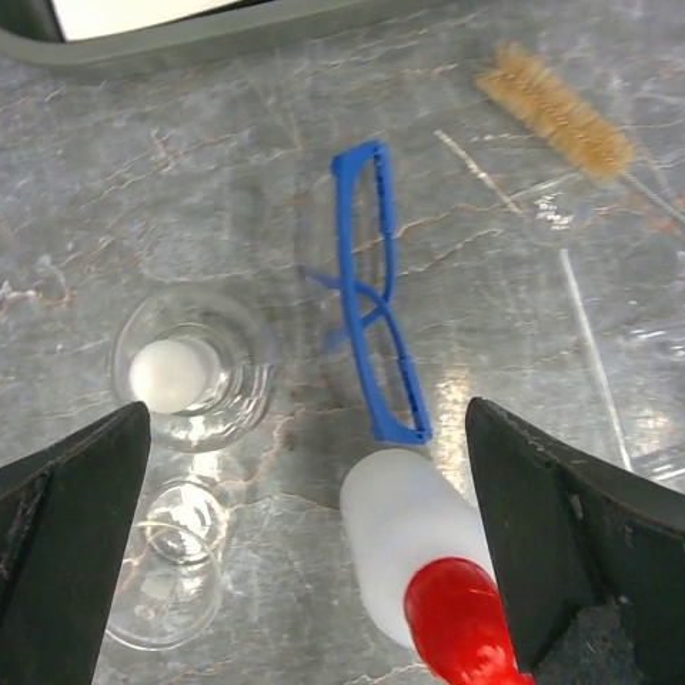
Sweeping your eyes right to left across the picture, which one do you see second, the tan bristle brush at (520,82) or the bottle at (414,534)? Answer: The bottle
With image x growing to the right, if the target is the bottle at (414,534) and the gripper is at the tan bristle brush at (520,82), is the error (target x minus gripper x) negative or positive? Answer: Negative
